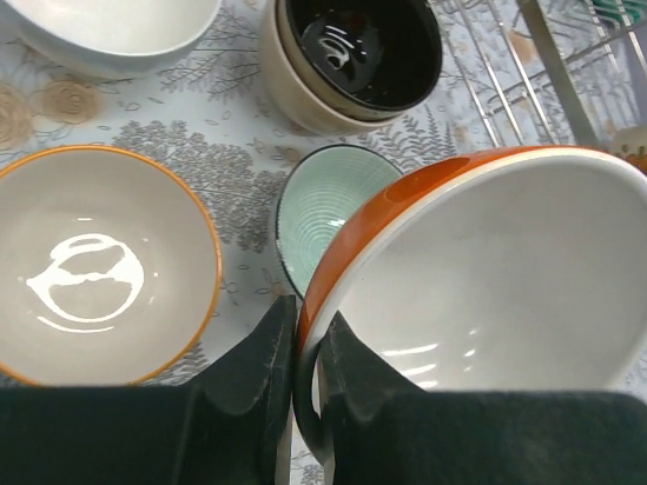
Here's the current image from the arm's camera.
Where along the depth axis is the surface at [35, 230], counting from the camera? 22.3cm
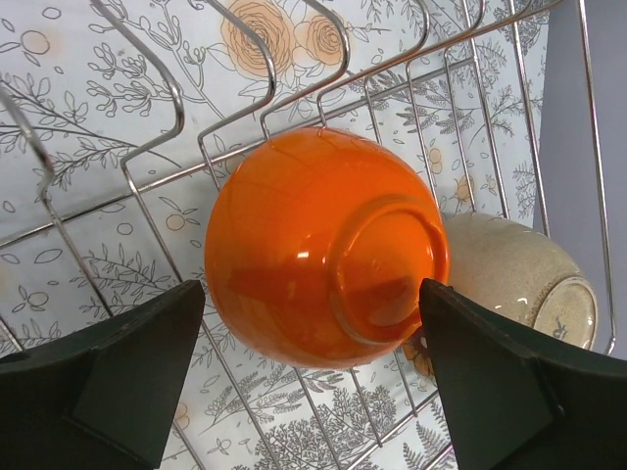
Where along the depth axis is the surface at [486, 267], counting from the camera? 19.6cm
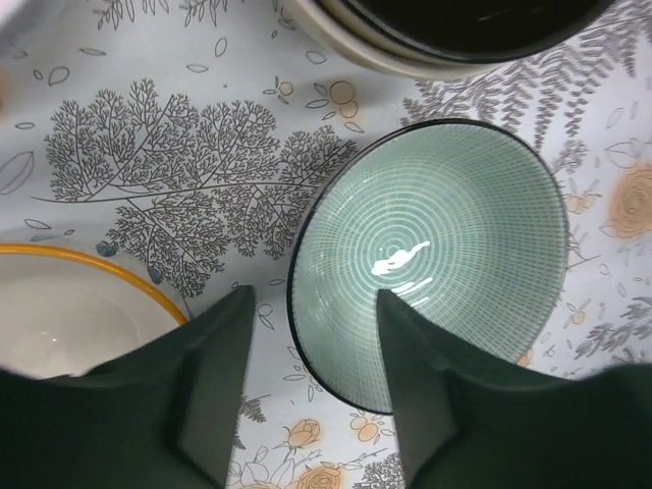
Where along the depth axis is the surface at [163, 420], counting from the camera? 6.2cm
